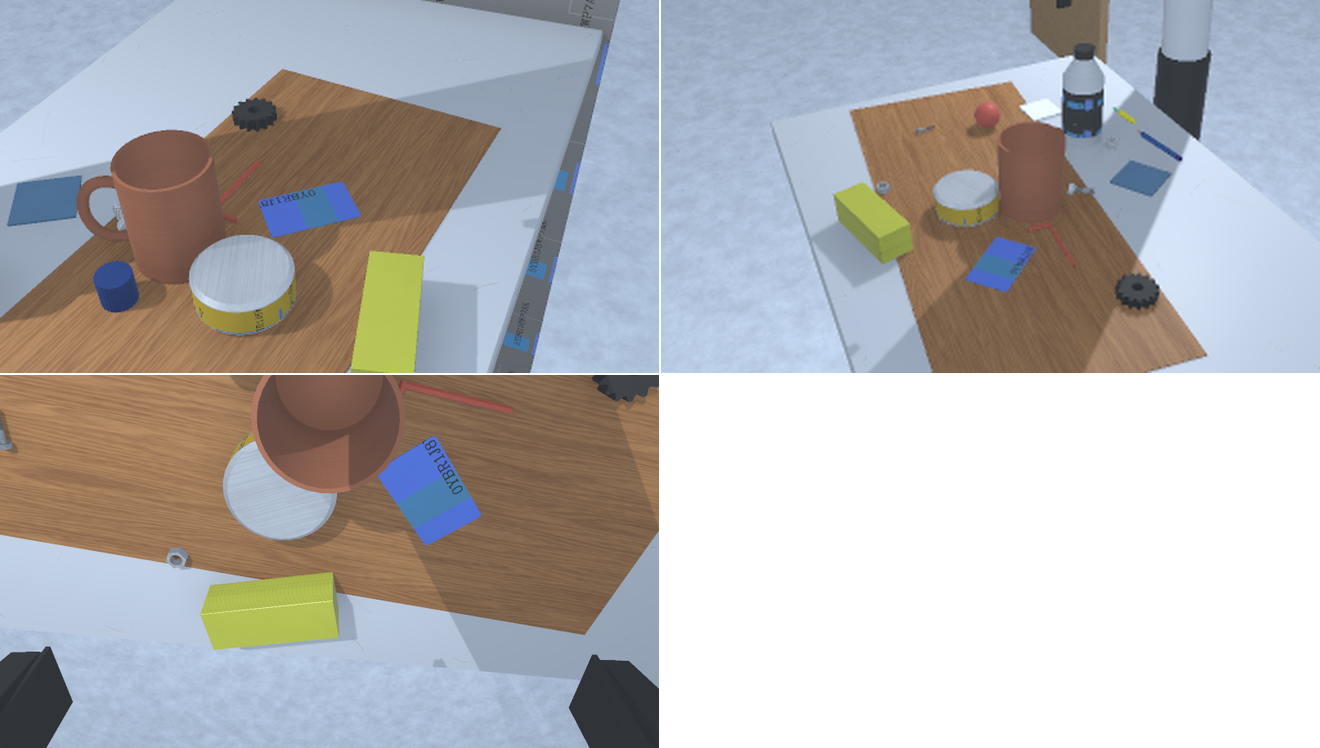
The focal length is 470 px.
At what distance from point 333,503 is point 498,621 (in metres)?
0.227

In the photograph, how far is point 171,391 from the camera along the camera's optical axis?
0.340 metres

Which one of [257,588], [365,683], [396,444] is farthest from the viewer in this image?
[365,683]

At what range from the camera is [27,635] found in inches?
66.87

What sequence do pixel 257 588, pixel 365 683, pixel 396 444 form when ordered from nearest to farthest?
pixel 396 444, pixel 257 588, pixel 365 683

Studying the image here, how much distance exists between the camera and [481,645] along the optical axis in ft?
1.599

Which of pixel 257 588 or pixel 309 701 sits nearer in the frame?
pixel 257 588

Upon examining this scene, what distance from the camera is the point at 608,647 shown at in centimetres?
48.8

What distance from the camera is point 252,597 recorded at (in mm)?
416

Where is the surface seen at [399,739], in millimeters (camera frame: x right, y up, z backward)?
(304, -771, -2044)

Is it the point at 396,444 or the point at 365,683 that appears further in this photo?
the point at 365,683

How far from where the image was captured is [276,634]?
420mm

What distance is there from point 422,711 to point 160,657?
1057 millimetres

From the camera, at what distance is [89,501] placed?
0.391 m

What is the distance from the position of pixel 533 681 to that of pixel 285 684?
3.172 ft

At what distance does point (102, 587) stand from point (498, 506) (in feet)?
1.200

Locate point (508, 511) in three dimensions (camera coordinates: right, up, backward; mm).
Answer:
(151, 43, -395)

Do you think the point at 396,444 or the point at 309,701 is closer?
the point at 396,444

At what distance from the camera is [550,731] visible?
6.605ft

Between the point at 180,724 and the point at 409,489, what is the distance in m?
1.895

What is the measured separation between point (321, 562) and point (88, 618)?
0.786 feet

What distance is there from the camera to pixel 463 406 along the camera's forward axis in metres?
0.345

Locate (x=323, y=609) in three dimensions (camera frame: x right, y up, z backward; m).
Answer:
(-0.005, -0.042, -0.403)
